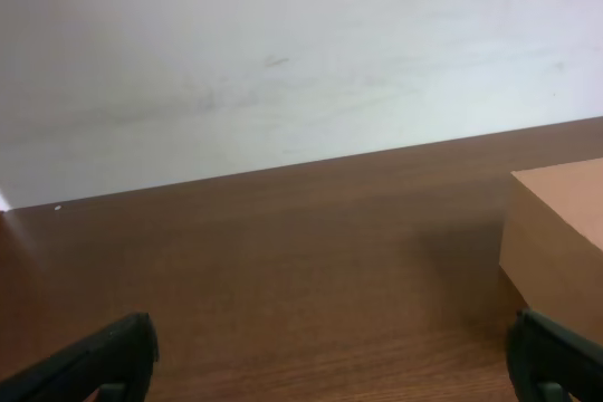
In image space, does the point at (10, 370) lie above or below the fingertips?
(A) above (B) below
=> (B)
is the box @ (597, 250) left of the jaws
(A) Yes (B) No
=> (B)
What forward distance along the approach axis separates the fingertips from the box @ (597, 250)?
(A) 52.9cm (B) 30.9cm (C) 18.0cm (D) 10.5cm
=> (D)
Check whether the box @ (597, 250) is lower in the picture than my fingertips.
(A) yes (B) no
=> (B)
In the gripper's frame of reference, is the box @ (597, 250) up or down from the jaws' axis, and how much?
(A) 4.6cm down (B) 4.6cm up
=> (A)
